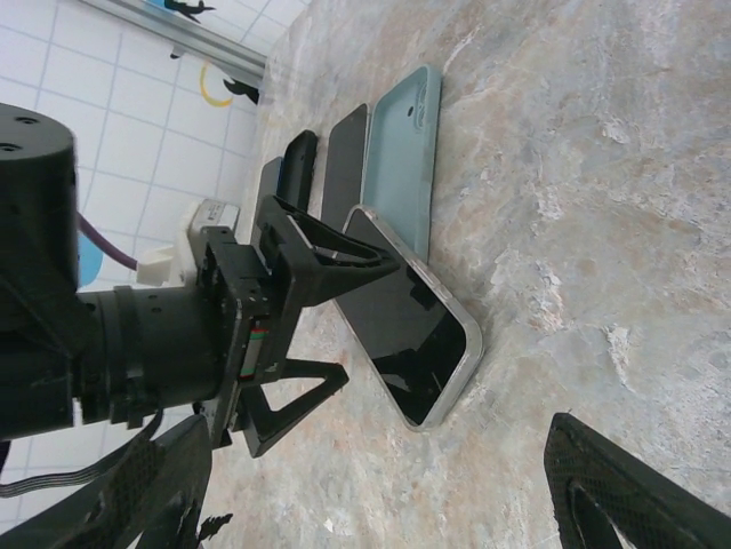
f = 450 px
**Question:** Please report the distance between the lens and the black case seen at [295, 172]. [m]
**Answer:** 0.497 m.

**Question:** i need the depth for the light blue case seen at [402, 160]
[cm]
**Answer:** 32.0 cm.

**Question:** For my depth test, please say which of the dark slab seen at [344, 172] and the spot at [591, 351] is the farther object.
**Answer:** The dark slab seen at [344, 172].

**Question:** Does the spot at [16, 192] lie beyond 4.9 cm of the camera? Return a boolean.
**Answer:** True

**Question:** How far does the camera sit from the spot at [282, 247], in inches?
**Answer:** 7.7 in.

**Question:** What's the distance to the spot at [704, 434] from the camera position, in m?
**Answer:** 0.144 m.

